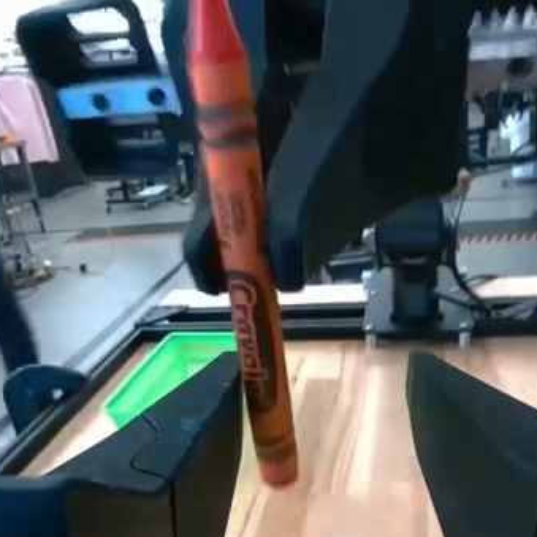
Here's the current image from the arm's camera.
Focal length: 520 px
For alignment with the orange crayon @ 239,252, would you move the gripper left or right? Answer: I'd say left.
